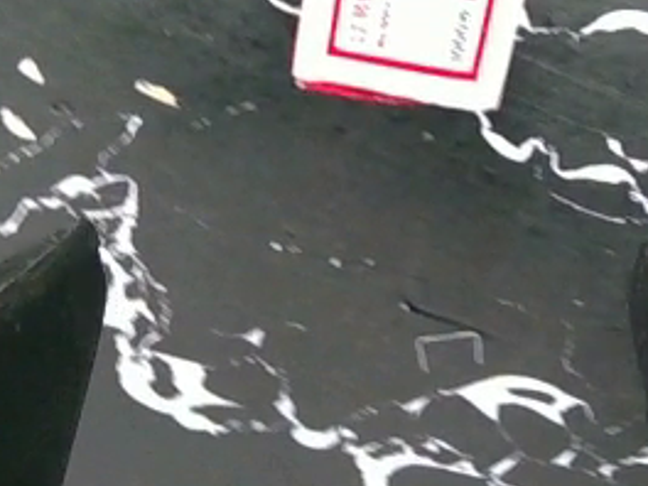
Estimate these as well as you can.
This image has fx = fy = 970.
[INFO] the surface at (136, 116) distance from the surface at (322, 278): 0.050 meters
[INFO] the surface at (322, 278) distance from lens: 0.201 meters
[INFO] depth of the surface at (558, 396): 0.212 meters
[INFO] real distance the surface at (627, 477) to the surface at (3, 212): 0.148 meters
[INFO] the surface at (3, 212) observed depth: 0.198 meters
